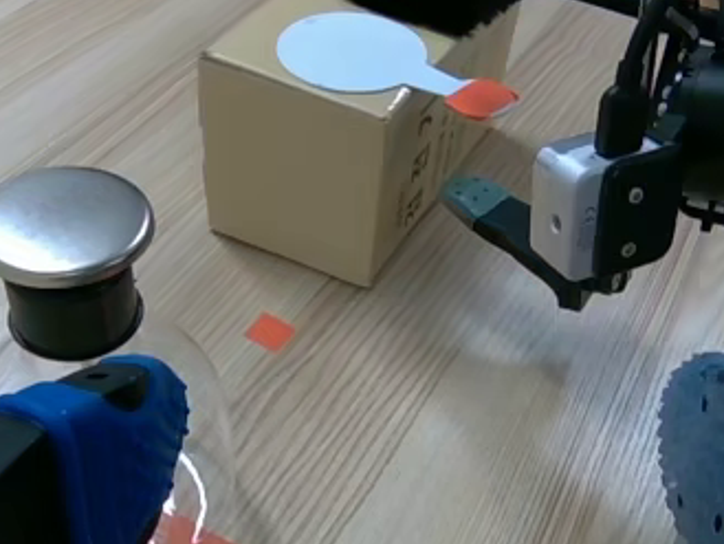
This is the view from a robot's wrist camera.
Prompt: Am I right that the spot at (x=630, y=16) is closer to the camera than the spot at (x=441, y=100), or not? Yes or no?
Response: No

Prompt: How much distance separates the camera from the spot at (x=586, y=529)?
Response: About 35.4 centimeters

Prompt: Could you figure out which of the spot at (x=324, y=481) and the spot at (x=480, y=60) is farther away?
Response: The spot at (x=480, y=60)

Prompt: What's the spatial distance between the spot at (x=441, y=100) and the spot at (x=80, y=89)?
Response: About 24.8 centimeters

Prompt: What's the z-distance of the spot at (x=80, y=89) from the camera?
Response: About 55.4 centimeters

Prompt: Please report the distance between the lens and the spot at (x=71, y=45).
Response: About 59.1 centimeters

